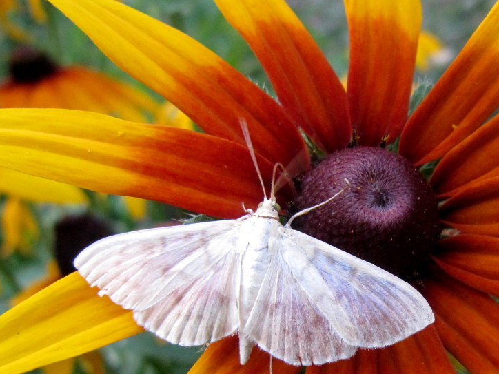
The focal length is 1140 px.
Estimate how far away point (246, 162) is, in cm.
12.2
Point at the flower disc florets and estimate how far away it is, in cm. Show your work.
Position in the image: (371, 209)
Edge pixels: (307, 173), (433, 244)
Span in pixels = sqrt((433 - 307)**2 + (244 - 173)**2) = 145 px
Actual span ~ 1.5 cm
Distance = focal length * actual span / span in pixels = 1140 * 1.5 / 145 = 11.8 cm
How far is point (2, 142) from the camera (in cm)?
11.2
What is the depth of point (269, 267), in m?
0.119
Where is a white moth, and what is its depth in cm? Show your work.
Position in the image: (256, 286)
Edge pixels: (76, 257), (432, 316)
Span in pixels = sqrt((432 - 76)**2 + (316 - 257)**2) = 361 px
Actual span ~ 3.7 cm
Distance = focal length * actual span / span in pixels = 1140 * 3.7 / 361 = 11.7 cm
